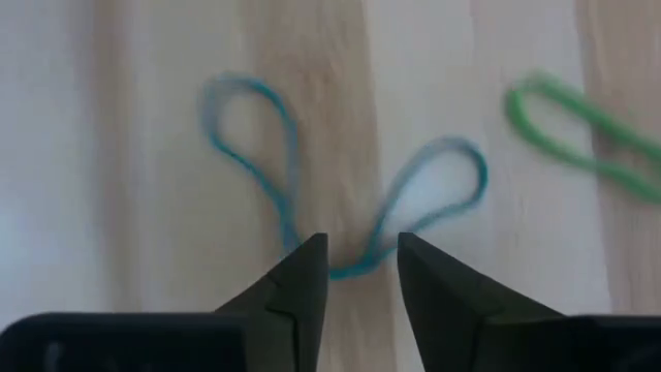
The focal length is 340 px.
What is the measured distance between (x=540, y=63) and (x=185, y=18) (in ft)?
0.457

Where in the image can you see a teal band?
(439, 181)

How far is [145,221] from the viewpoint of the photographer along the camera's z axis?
120 mm

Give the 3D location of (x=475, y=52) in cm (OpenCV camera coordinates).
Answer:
(5.7, -5.4, 13.2)

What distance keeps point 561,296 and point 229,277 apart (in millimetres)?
126

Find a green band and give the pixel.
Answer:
[563, 129]

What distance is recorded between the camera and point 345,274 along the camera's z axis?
0.406 ft

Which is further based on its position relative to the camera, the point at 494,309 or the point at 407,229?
the point at 407,229

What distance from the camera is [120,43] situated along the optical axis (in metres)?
0.122

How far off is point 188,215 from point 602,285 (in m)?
0.161

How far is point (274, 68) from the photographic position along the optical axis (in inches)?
4.96

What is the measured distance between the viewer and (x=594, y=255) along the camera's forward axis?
0.131 metres

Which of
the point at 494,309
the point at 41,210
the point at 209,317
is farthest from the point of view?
the point at 41,210

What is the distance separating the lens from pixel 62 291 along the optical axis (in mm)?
116

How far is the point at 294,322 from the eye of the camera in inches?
2.28

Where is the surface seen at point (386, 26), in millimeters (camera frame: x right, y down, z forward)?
(21, -63, 130)

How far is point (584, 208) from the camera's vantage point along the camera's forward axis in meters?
0.132

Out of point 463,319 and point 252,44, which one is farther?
point 252,44

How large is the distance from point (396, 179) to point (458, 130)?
3.1 centimetres
